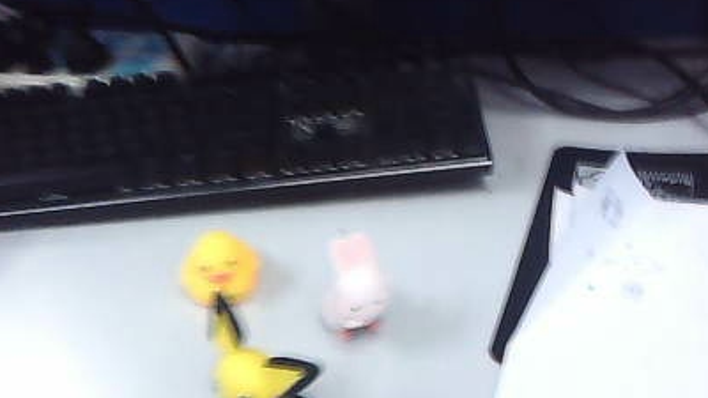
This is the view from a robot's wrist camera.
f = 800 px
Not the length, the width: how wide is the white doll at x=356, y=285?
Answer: It's about 2.9 centimeters across.
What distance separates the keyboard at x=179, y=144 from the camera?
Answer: I'd estimate 55.0 centimeters.
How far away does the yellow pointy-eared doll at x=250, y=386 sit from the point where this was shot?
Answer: Estimated at 36.7 centimeters.
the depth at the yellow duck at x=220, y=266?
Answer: Somewhere near 45.5 centimeters.
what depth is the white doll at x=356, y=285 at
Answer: That's 40.1 centimeters.
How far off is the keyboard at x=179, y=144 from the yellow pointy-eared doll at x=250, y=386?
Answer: Just about 22.4 centimeters.
